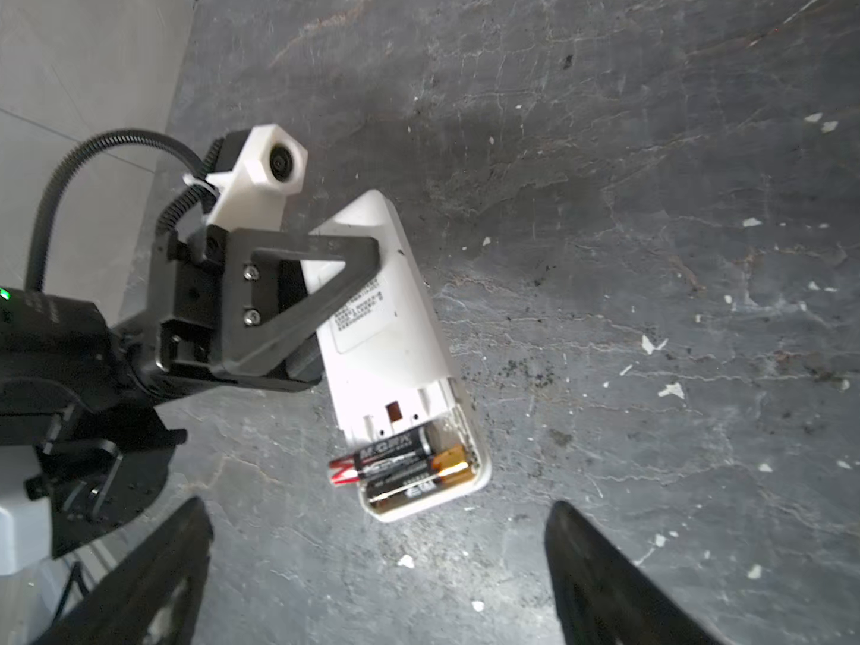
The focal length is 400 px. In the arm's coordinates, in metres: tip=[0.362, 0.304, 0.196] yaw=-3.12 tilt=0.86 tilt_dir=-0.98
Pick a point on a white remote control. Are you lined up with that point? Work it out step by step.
White remote control: at (388, 327)
Going straight down, the gripper lands at: (456, 475)
Error right in the picture ≈ -0.027 m
Error up in the picture ≈ 0.050 m
Picture right, in the arm's axes = (cos(yaw), sin(yaw)) = (cos(-3.12), sin(-3.12)) = (-1.000, -0.022)
Picture up, in the arm's axes = (-sin(yaw), cos(yaw)) = (0.022, -1.000)
Move = error right · picture right + error up · picture up = -0.027 · (-1.000, -0.022) + 0.050 · (0.022, -1.000) = (0.028, -0.049) m
Goal = tip + move = (0.362, 0.304) + (0.028, -0.049) = (0.390, 0.255) m
Length of the move = √(0.028² + (-0.049)²) = 0.056 m
Lined up (within 0.02 m)? 0.056 ≥ 0.02, so no
